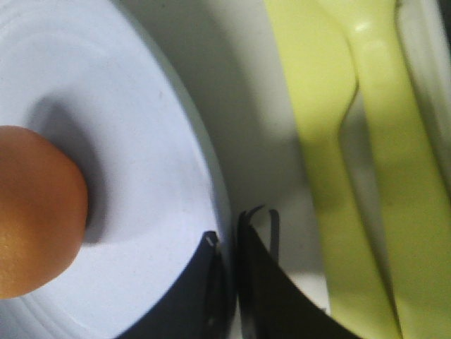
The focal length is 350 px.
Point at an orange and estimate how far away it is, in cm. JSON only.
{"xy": [43, 185], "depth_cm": 14.2}
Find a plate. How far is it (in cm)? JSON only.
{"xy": [87, 80], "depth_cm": 15.2}
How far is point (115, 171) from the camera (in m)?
0.158
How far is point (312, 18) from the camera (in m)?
0.105
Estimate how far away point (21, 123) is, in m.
0.183
